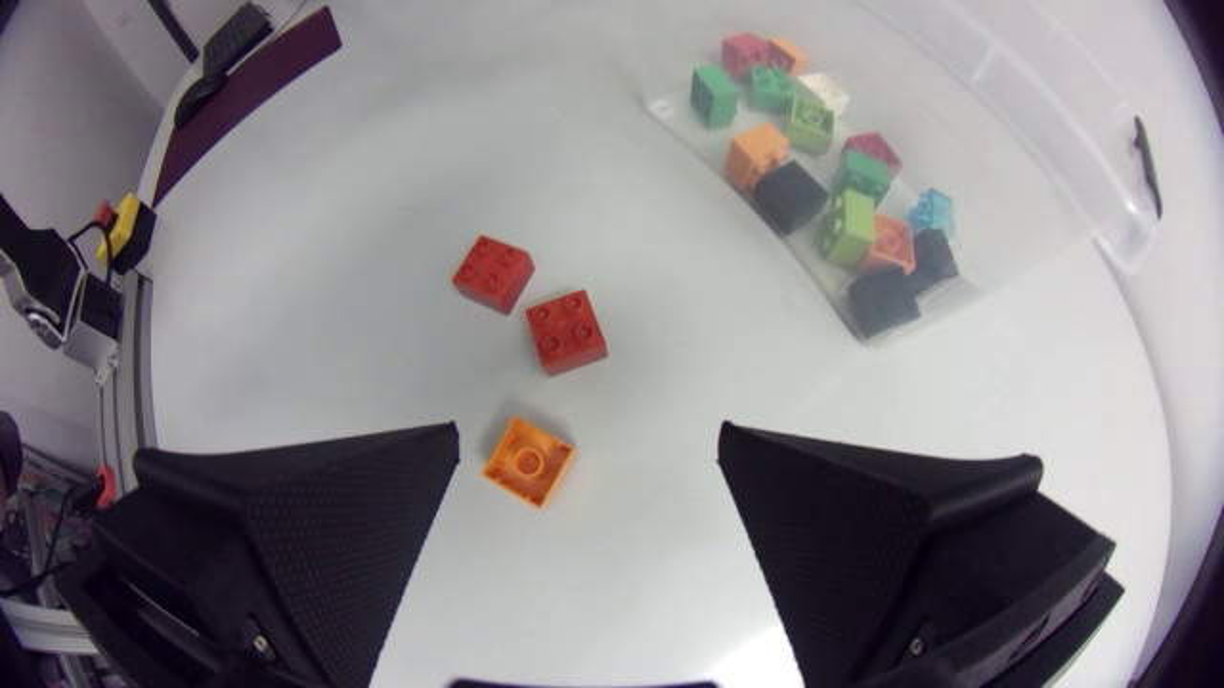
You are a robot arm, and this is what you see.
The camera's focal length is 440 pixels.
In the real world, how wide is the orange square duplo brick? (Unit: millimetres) 33 millimetres
